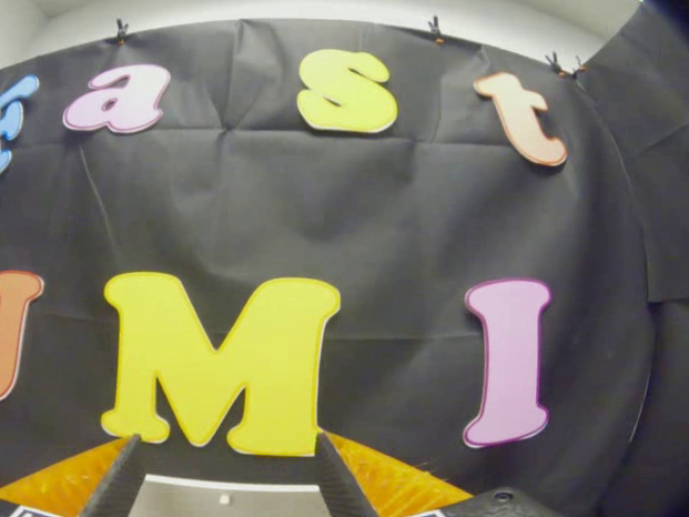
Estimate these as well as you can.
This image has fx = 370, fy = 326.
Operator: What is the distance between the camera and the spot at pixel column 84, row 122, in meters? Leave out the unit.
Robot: 0.521
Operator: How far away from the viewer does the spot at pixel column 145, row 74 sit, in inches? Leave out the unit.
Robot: 23.0
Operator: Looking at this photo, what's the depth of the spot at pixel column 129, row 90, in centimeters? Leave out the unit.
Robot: 56.5
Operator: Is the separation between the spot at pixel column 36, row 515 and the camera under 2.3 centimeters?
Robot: no
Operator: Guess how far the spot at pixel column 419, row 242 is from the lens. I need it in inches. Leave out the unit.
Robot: 22.2
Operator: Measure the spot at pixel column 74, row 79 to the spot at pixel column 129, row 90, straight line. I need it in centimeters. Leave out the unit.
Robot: 18.5
